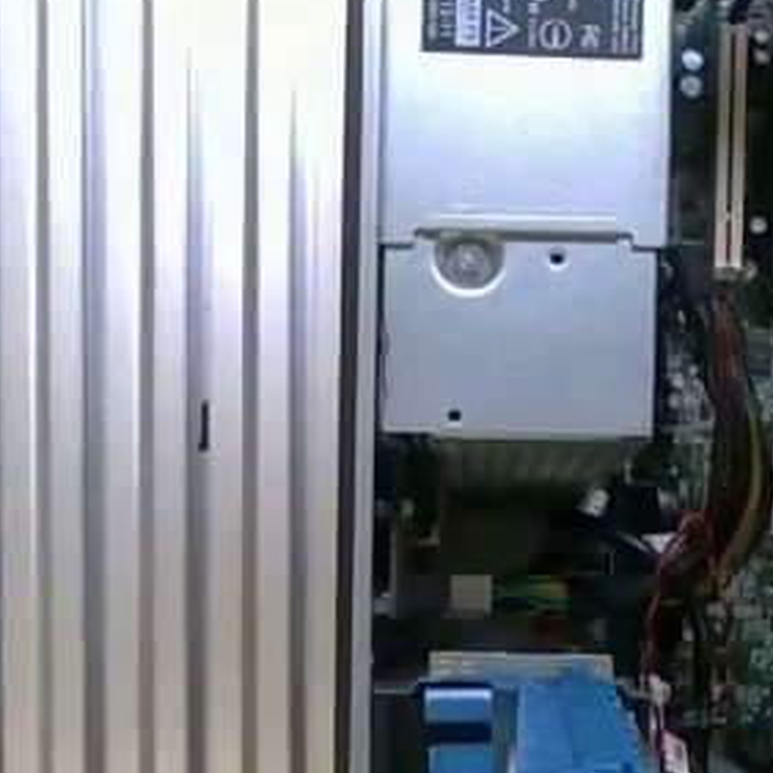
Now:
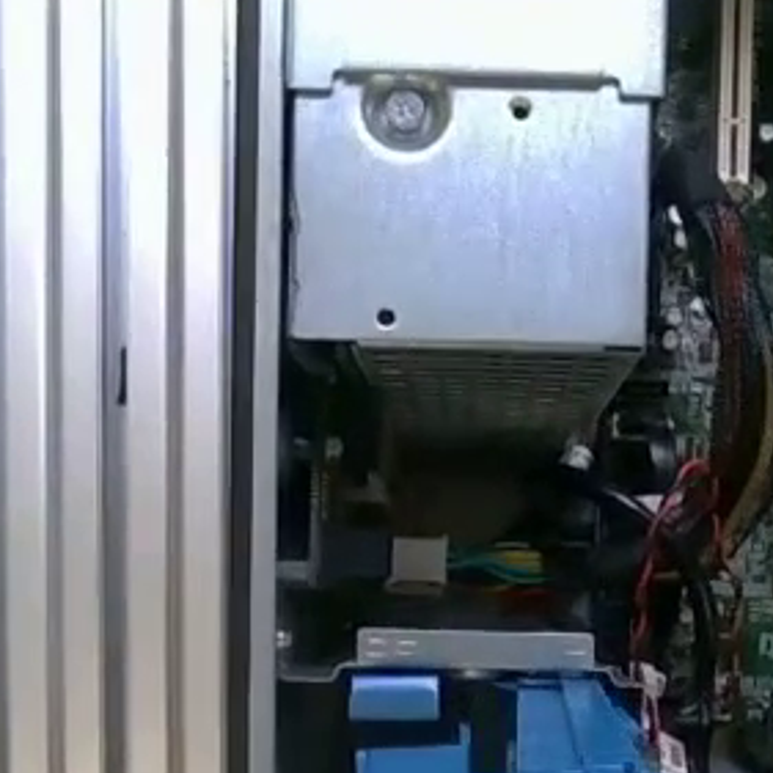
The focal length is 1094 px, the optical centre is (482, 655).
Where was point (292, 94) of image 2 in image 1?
[384, 247]
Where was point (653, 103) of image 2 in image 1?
[658, 248]
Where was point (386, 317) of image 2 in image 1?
[454, 416]
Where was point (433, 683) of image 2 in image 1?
[488, 694]
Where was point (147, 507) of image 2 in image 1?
[225, 540]
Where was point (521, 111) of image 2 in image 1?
[557, 258]
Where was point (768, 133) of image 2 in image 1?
[758, 225]
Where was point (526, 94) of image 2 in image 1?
[562, 245]
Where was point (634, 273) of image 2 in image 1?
[643, 382]
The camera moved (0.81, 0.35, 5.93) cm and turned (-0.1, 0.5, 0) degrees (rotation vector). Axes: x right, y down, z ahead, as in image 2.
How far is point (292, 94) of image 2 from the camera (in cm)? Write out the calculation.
In image 1: (384, 247)
Lens distortion: small
Without the rotation = (384, 247) rotated by (0.1, -0.5, 0) degrees = (374, 244)
Parallax in y = 244 - 94 = 150 px
Pixels from centre = 244 - 655 = -411 px
Depth = (focal length * move down - pixels from centre * move ahead) / parallax = (1094 * 0.35 - (-411) * 5.93) / 150 = (382.9 - (-2437.23)) / 150 = 2820.13 / 150 = 18.8 cm
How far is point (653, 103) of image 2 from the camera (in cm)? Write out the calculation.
In image 1: (658, 248)
Lens distortion: small
Without the rotation = (658, 248) rotated by (0.1, -0.5, 0) degrees = (648, 246)
Parallax in y = 246 - 103 = 143 px
Pixels from centre = 246 - 655 = -409 px
Depth = (focal length * move down - pixels from centre * move ahead) / parallax = (1094 * 0.35 - (-409) * 5.93) / 143 = (382.9 - (-2425.37)) / 143 = 2808.27 / 143 = 19.6 cm
